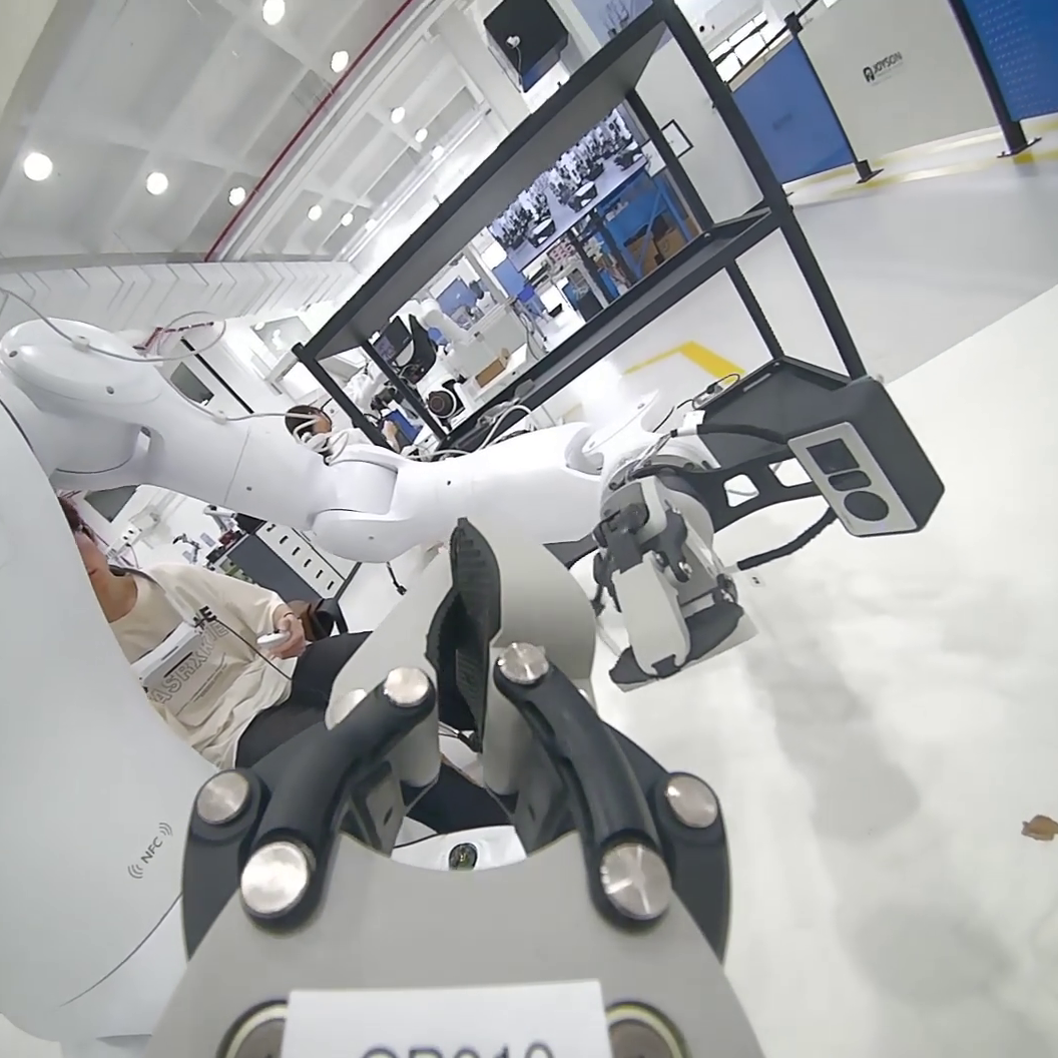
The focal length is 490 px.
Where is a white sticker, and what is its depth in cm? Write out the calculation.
Location: (507, 1019)
Edges: (288, 1019), (605, 1019)
Span in pixels = 605 - 288 = 317 px
Physical span ≈ 3.3 cm
Distance = focal length · physical span / span in pixels = 490 · 3.3 / 317 = 5.1 cm
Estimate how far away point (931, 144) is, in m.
2.093
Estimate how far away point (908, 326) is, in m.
1.486
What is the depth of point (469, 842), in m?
0.654
